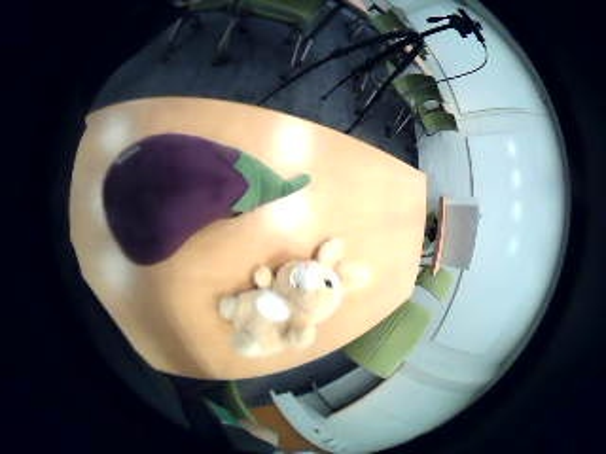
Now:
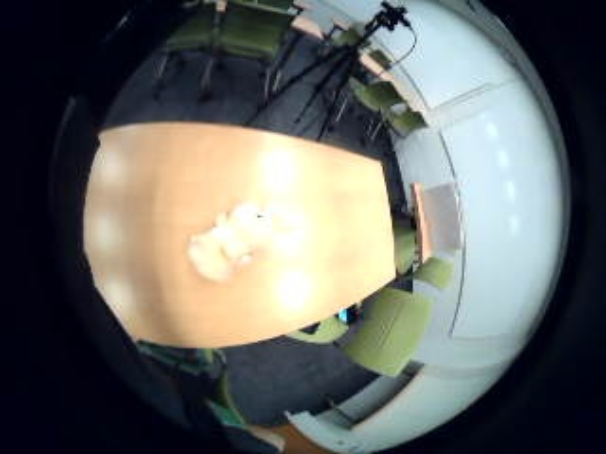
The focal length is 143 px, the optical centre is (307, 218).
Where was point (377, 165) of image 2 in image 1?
[423, 179]
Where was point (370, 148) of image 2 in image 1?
[394, 138]
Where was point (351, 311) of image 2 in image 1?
hidden
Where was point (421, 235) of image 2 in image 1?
[438, 249]
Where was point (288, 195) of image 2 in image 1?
[347, 225]
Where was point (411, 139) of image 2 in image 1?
[437, 138]
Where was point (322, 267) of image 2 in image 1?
[362, 300]
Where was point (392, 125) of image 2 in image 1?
[422, 121]
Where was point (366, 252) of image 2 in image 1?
[398, 276]
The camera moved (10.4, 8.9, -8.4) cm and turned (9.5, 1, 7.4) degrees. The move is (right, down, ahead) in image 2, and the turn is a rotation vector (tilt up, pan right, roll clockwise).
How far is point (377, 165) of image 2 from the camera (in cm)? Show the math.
Match in image 1: (423, 179)
Lens distortion: too large to triangulate
Estimated depth ≈ 50.7 cm
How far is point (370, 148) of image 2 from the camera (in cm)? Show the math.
Match in image 1: (394, 138)
Lens distortion: too large to triangulate
Estimated depth ≈ 182.3 cm
